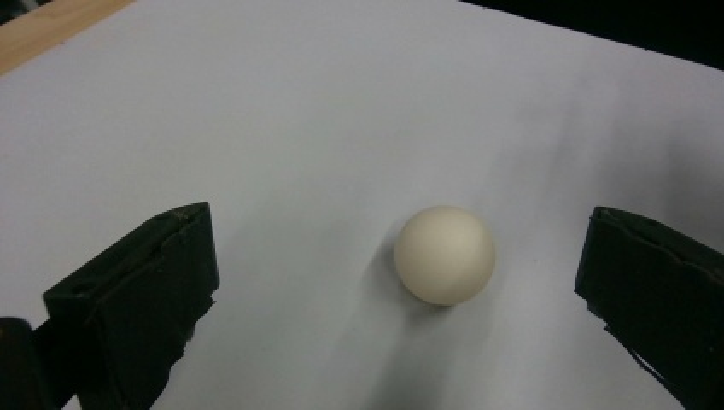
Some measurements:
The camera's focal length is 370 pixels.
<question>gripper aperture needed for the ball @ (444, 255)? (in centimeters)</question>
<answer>About 3.8 cm.</answer>
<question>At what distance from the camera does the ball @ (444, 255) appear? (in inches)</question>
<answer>About 5.3 in.</answer>
